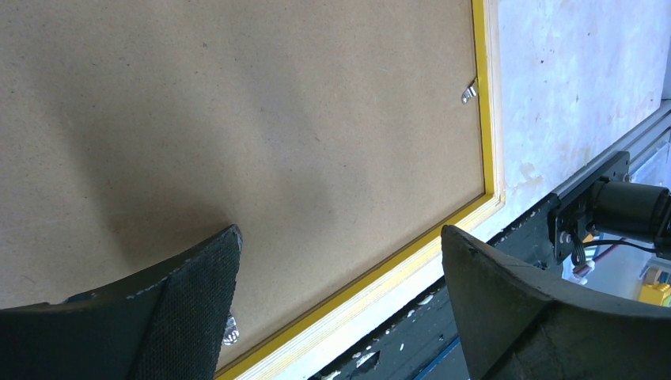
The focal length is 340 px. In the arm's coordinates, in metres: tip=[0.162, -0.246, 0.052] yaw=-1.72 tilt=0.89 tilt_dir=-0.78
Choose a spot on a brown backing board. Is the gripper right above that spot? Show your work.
Brown backing board: pixel (269, 116)
Where the gripper would land: (298, 215)
Offset right in the picture: about -0.015 m
Offset up in the picture: about 0.051 m
Picture right, in the arm's axes = (cos(yaw), sin(yaw)) = (cos(-1.72), sin(-1.72)) = (-0.149, -0.989)
Picture up, in the arm's axes = (-sin(yaw), cos(yaw)) = (0.989, -0.149)
Move = offset right * picture right + offset up * picture up = -0.015 * (-0.149, -0.989) + 0.051 * (0.989, -0.149) = (0.053, 0.007) m
Target = tip + move = (0.162, -0.246) + (0.053, 0.007) = (0.215, -0.239) m
Length of the move = sqrt(0.053^2 + 0.007^2) = 0.053 m
Lined up (within 0.02 m)? 0.053 >= 0.02, so no
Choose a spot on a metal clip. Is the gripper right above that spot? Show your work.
Metal clip: pixel (469, 94)
Where the gripper would land: (298, 215)
Offset right in the picture: about 0.132 m
Offset up in the picture: about 0.067 m
Picture right, in the arm's axes = (cos(yaw), sin(yaw)) = (cos(-1.72), sin(-1.72)) = (-0.149, -0.989)
Picture up, in the arm's axes = (-sin(yaw), cos(yaw)) = (0.989, -0.149)
Move = offset right * picture right + offset up * picture up = 0.132 * (-0.149, -0.989) + 0.067 * (0.989, -0.149) = (0.047, -0.141) m
Target = tip + move = (0.162, -0.246) + (0.047, -0.141) = (0.209, -0.387) m
Length of the move = sqrt(0.047^2 + (-0.141)^2) = 0.149 m
Lined up (within 0.02 m)? 0.149 >= 0.02, so no
